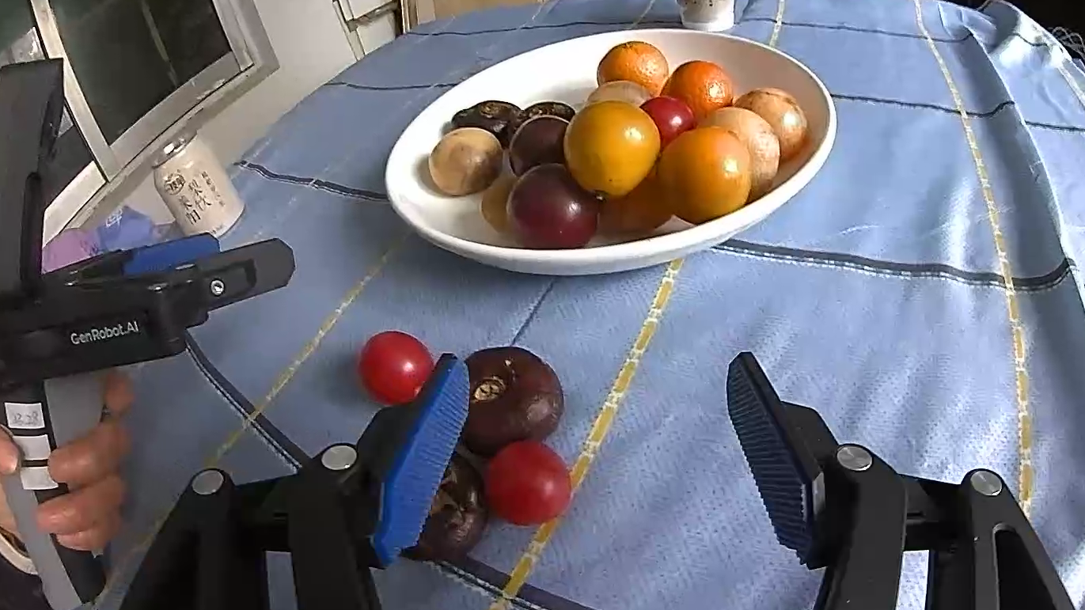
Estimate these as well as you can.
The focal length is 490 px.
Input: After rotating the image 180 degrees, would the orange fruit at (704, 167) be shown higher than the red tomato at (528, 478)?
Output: no
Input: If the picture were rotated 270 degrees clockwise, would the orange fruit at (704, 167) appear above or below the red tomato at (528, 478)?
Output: above
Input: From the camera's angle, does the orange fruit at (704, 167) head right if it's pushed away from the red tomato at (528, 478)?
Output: yes
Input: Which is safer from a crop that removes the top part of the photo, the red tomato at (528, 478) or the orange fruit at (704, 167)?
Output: the red tomato
